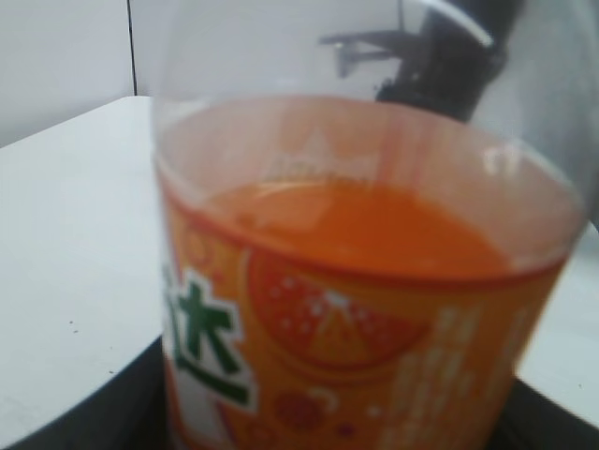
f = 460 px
Between the spot at [17, 335] and the spot at [4, 121], the one that comes first in depth is the spot at [17, 335].
The camera's distance to the spot at [84, 262] comes out to 29 cm.
In camera coordinates, the spot at [20, 78] has a depth of 50 cm.
Measured in 3D, the distance from the spot at [4, 121] to the spot at [17, 335] is 35 cm.
